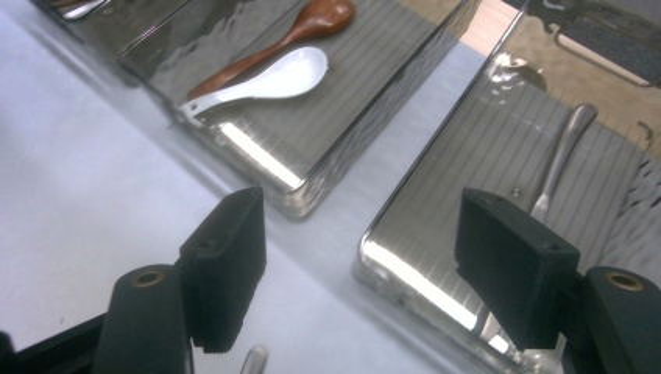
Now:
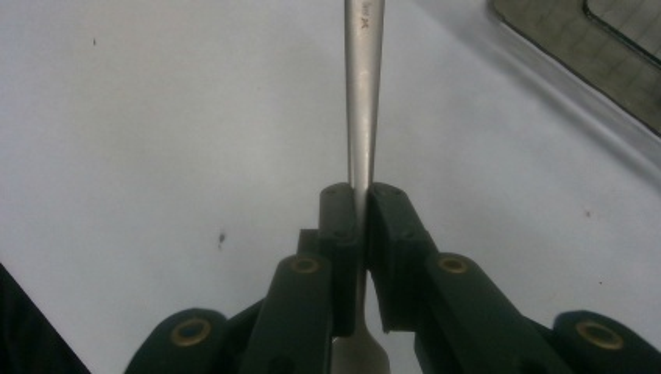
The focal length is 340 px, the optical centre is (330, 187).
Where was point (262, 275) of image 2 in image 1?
out of view
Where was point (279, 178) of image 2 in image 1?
out of view
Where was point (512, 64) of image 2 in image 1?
[375, 313]
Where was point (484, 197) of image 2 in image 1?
out of view
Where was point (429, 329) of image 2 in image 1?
on the gripper
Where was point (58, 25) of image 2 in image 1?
[33, 308]
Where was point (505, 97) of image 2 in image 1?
[373, 339]
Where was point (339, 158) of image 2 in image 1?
out of view
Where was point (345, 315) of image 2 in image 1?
on the gripper
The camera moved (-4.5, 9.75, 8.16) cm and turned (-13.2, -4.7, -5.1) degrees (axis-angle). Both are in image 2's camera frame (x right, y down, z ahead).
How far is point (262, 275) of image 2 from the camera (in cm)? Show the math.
Match in image 1: out of view, so can't triangulate
Depth by eye ≈ 16.3 cm
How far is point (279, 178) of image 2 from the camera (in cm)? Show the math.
Match in image 1: out of view, so can't triangulate
Depth by eye ≈ 16.8 cm
